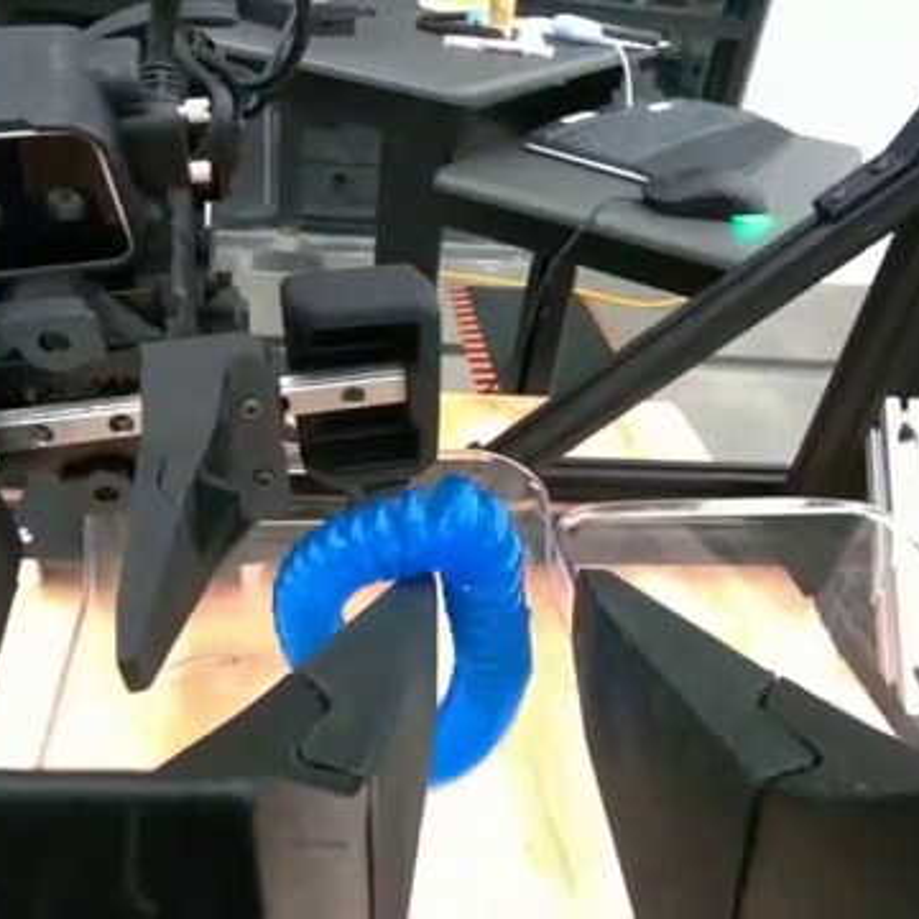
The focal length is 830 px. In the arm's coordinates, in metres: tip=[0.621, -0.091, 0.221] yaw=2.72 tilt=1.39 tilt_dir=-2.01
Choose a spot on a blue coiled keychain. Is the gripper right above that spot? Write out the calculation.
Blue coiled keychain: at (486, 613)
Where the gripper would land: (483, 689)
Gap right in the picture ≈ -0.001 m
Gap up in the picture ≈ 0.005 m
Picture right, in the arm's axes = (cos(yaw), sin(yaw)) = (cos(2.72), sin(2.72)) = (-0.912, 0.409)
Picture up, in the arm's axes = (-sin(yaw), cos(yaw)) = (-0.409, -0.912)
Move = gap right · picture right + gap up · picture up = -0.001 · (-0.912, 0.409) + 0.005 · (-0.409, -0.912) = (-0.001, -0.005) m
New position = tip + move = (0.621, -0.091) + (-0.001, -0.005) = (0.620, -0.096) m
Length of the move = √((-0.001)² + (-0.005)²) = 0.005 m
Lined up (within 0.02 m)? 0.005 < 0.02, so yes
